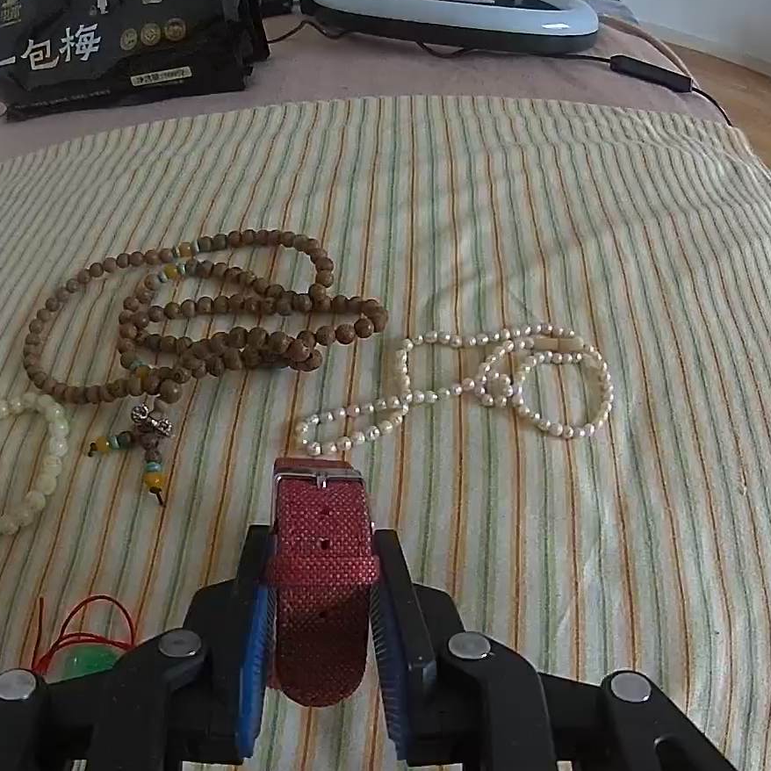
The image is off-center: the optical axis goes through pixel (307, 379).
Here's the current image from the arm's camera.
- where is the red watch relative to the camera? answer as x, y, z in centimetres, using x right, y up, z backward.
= (0.1, -3.2, -10.0)
